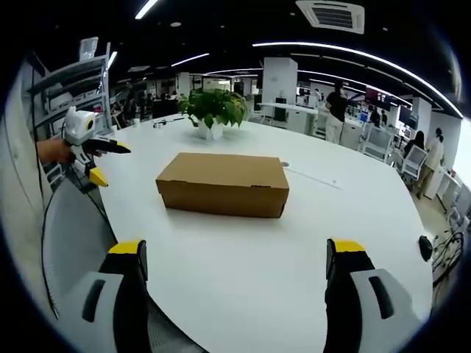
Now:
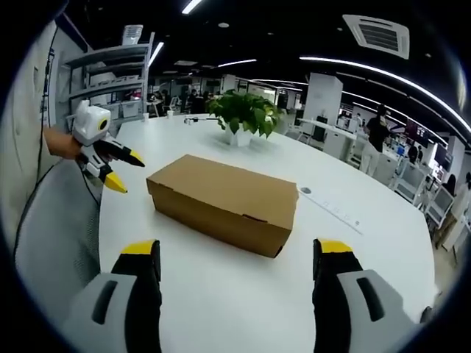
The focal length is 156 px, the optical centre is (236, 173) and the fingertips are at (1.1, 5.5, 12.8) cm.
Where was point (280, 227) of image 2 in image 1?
[281, 188]
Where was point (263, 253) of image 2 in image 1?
[269, 215]
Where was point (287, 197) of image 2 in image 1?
[276, 167]
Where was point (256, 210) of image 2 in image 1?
[258, 181]
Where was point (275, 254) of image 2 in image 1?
[279, 214]
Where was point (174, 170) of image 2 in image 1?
[177, 167]
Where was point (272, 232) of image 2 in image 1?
[275, 195]
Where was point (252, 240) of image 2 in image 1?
[258, 207]
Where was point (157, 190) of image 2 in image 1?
[168, 188]
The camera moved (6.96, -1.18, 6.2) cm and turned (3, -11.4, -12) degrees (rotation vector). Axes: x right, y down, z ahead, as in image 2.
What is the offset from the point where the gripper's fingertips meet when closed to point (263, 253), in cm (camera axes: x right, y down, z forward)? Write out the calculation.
Match in image 1: (269, 215)
Lens distortion: too large to triangulate
Depth ~ 25.9 cm
Right of the camera ~ 5.1 cm
Down from the camera ~ 14.8 cm
Offset = (right, down, depth) - fingertips = (5.1, 14.8, 25.9) - (1.1, 5.5, 12.8) = (4.0, 9.3, 13.1) cm
Would closing now pinch that exact spot? no
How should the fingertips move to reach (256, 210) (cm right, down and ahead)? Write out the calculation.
Match in image 1: (258, 181)
Lens distortion: small
Without the rotation = (258, 181) rotated by (-3, 11.4, 12) degrees = (288, 198)
Disparity in x = 288 - 256 = 32 px
Pixels from centre = 288 - 236 = 52 px
Depth = (focal length * move right - pixels from centre * move ahead) / disparity = (156 * 6.96 - 52 * 6.2) / 32 = (1085.76 - 322.4) / 32 = 763.36 / 32 = 23.9 cm
Right of the camera ~ 3.2 cm
Down from the camera ~ 5.8 cm
Offset = (right, down, depth) - fingertips = (3.2, 5.8, 23.9) - (1.1, 5.5, 12.8) = (2.1, 0.3, 11.1) cm
Would closing now pinch that exact spot? no
